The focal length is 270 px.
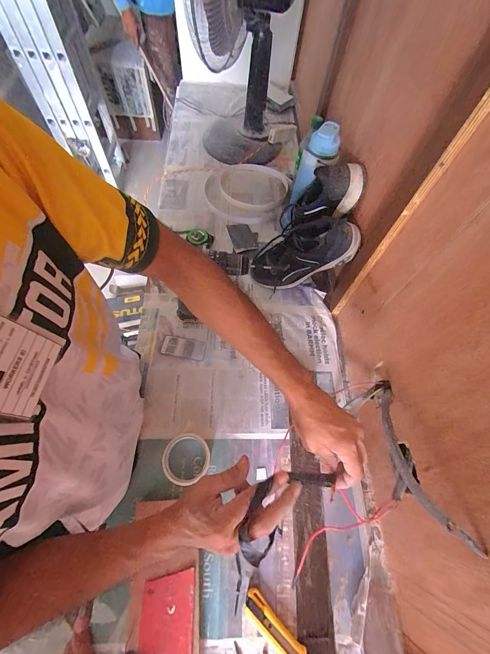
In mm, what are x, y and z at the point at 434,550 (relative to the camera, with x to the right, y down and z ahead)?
(262, 309, 376)

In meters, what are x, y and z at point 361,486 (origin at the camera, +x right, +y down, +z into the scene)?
(0.236, 0.324, 0.548)

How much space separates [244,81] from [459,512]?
4.413 ft

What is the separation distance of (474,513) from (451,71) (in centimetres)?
83.5

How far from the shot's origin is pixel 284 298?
28.76 inches

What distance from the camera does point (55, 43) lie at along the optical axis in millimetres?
1151

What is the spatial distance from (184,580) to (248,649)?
0.143 m

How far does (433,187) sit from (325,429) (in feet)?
1.203

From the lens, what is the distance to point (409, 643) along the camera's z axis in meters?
0.429

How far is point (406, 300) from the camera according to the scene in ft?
1.464

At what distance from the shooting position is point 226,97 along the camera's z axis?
3.504 feet

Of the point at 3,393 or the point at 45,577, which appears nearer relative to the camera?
the point at 3,393

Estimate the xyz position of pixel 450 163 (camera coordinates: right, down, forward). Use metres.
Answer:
(0.264, -0.211, 0.348)

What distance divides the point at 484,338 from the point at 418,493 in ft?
0.693

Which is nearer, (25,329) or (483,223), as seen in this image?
(25,329)

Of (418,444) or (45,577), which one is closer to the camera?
(45,577)

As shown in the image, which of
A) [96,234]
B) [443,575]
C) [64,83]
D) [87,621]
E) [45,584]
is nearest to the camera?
[96,234]

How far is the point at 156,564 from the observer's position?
0.450 m

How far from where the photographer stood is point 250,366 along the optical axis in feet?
2.072

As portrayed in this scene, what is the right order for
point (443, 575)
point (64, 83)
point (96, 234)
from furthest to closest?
1. point (64, 83)
2. point (443, 575)
3. point (96, 234)

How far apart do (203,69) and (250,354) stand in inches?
51.43

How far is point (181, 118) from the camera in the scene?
1065 mm

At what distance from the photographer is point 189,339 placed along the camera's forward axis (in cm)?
65.5
